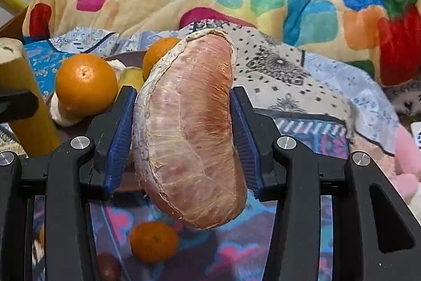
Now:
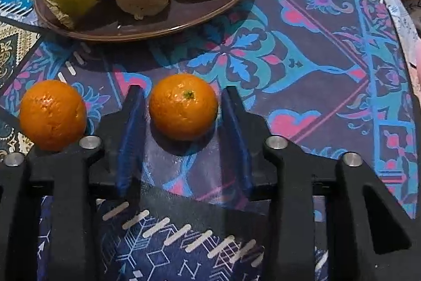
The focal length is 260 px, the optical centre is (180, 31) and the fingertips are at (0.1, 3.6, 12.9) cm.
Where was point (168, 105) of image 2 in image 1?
[142, 244]
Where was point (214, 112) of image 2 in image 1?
[175, 248]
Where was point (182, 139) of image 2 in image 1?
[153, 261]
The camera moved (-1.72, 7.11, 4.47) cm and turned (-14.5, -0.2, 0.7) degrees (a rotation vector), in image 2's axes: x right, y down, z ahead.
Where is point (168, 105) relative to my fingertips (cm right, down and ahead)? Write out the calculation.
Match in image 1: (142, 244)
Lens distortion: too large to triangulate
Depth ≈ 11.1 cm
Right of the camera = (x − centre x) × depth ÷ focal length = (168 − 180) × 11.1 ÷ 260 = -0.5 cm
Down from the camera = (y − centre y) × depth ÷ focal length = (105 − 31) × 11.1 ÷ 260 = 3.2 cm
From the fingertips = (right, down, depth) − fingertips = (-0.5, 3.2, 11.1) − (0.1, 3.6, 12.9) = (-0.6, -0.4, -1.8) cm
Between the fingers? yes
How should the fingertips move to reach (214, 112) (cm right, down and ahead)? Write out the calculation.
Match in image 1: (175, 248)
Lens distortion: too large to triangulate
Depth ≈ 11.5 cm
Right of the camera ≈ 1.6 cm
Down from the camera ≈ 3.7 cm
From the fingertips = (right, down, depth) − fingertips = (1.6, 3.7, 11.5) − (0.1, 3.6, 12.9) = (1.5, 0.1, -1.4) cm
Between the fingers? yes
